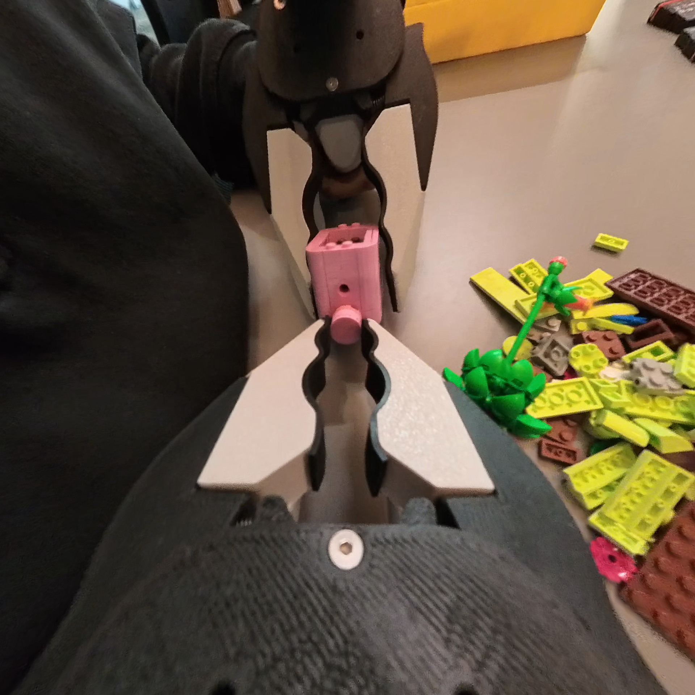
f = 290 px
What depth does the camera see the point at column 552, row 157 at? 238 mm
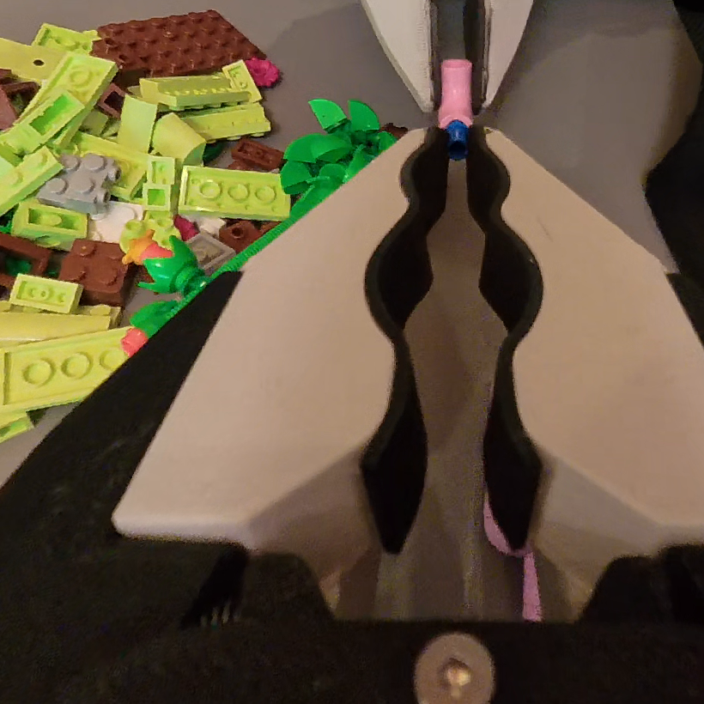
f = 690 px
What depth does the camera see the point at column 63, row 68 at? 218 mm
